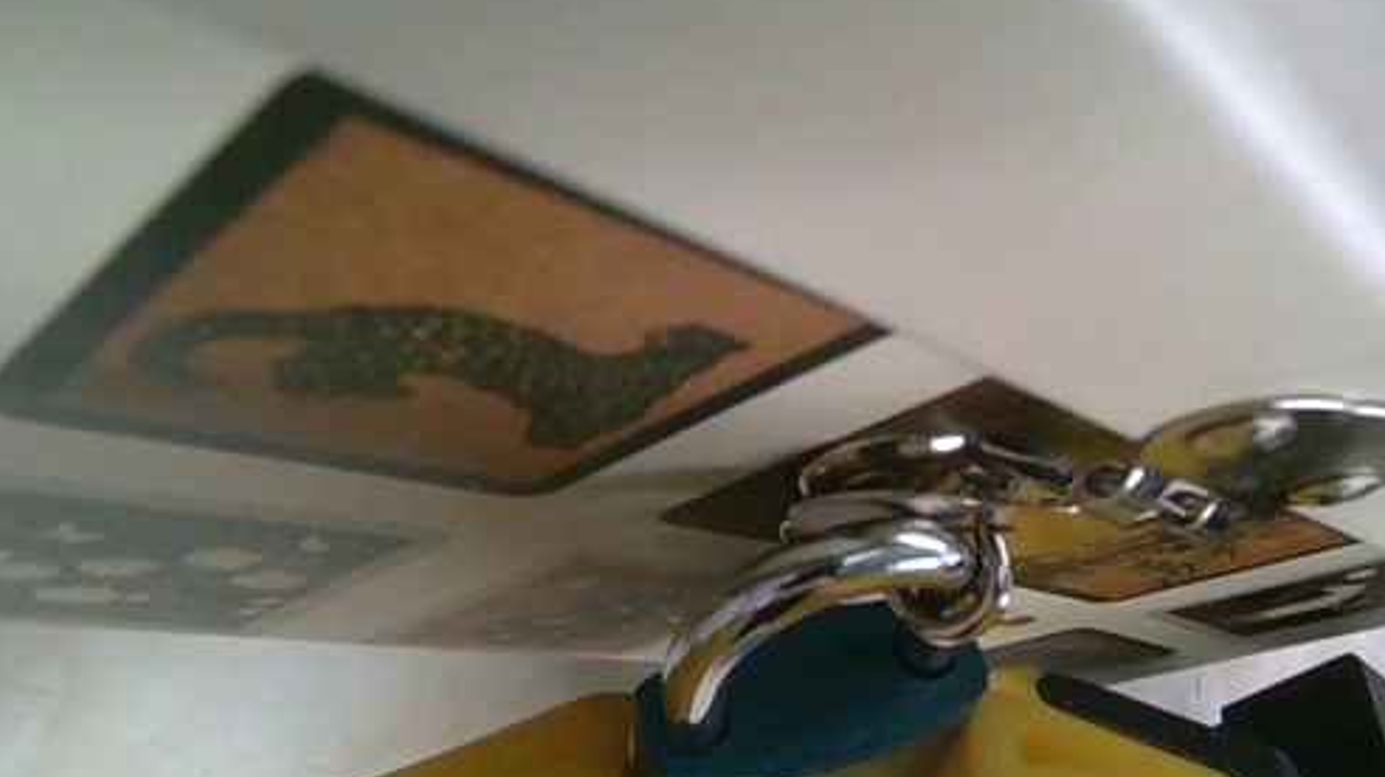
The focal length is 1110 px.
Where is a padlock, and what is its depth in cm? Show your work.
Location: (806, 713)
Endpoints: (635, 752), (981, 653)
Size in pixels = √((981 - 635)² + (752 - 653)²) = 360 px
True size ≈ 2.7 cm
Depth = focal length × true size / size in pixels = 1110 × 2.7 / 360 = 8.3 cm
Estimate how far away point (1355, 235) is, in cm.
5.3
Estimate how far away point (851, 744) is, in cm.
7.8
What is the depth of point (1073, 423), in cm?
7.0
